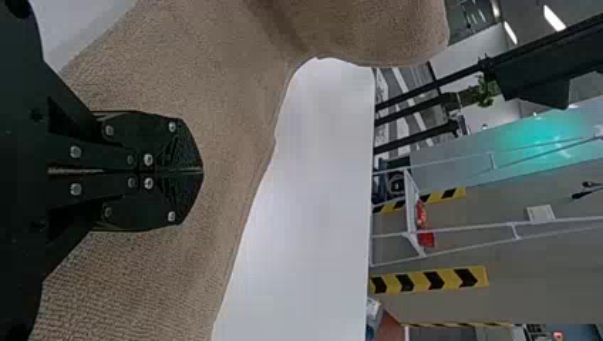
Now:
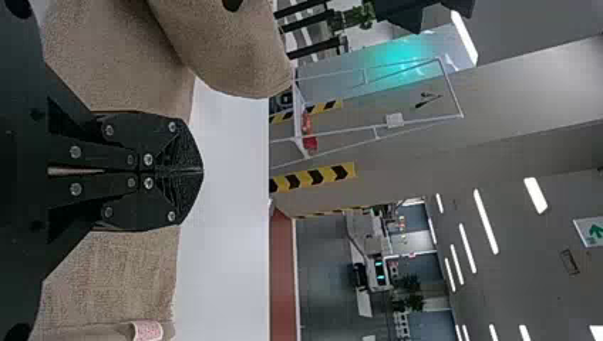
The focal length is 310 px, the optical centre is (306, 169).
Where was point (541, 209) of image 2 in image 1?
out of view
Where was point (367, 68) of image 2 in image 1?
[496, 152]
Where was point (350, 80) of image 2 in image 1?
[473, 165]
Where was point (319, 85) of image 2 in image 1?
[435, 173]
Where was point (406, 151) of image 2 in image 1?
[564, 258]
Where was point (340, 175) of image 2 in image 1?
[467, 282]
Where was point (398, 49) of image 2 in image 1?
[536, 128]
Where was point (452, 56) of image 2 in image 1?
out of view
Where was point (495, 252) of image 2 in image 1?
out of view
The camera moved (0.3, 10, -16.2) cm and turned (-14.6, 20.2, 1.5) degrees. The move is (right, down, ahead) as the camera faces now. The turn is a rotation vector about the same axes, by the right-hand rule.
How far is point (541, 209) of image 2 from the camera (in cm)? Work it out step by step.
Same point in image 1: out of view, so can't triangulate
Depth ≈ 360.9 cm
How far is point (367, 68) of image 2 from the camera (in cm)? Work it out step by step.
Same point in image 1: (496, 152)
Lens distortion: small
Without the rotation = (496, 152) rotated by (14.6, -20.2, -1.5) degrees = (371, 74)
Disparity in y = 74 − 68 = 6 px, too small to triangulate
Depth ≈ 260.7 cm
